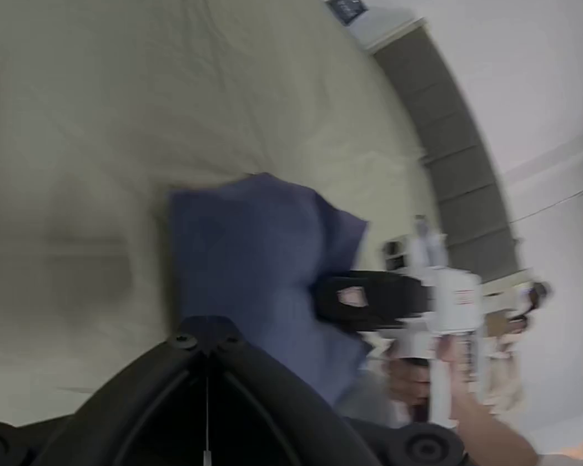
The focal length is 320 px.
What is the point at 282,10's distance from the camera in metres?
0.488

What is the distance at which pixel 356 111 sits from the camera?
2.138 feet

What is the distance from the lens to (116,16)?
0.568 ft

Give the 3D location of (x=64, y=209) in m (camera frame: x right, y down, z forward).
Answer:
(-0.109, -0.008, 0.126)

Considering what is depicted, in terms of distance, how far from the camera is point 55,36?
12.8 centimetres

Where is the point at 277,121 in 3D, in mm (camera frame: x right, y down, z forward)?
(-13, -123, 334)

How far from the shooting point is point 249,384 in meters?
0.074

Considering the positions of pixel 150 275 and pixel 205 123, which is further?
pixel 205 123

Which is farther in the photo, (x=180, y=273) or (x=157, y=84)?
(x=157, y=84)

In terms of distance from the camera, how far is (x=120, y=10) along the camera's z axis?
0.579ft

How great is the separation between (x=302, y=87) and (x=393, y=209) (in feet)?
1.218

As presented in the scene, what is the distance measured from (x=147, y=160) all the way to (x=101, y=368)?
0.412 ft

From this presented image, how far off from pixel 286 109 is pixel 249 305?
0.884ft

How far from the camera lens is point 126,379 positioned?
0.068 meters

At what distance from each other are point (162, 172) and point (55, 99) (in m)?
0.081

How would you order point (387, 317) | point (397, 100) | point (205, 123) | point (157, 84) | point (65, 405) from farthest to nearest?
point (397, 100), point (387, 317), point (205, 123), point (157, 84), point (65, 405)

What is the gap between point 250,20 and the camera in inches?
14.13

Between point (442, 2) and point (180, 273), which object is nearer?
point (180, 273)

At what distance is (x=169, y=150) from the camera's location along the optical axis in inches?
7.62

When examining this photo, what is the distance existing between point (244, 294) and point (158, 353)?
0.291 ft

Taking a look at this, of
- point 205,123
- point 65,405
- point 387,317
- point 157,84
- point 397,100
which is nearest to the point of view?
point 65,405

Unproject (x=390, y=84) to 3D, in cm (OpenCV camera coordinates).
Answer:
(47.9, -64.0, 129.3)

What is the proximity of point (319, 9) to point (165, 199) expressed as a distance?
895 mm
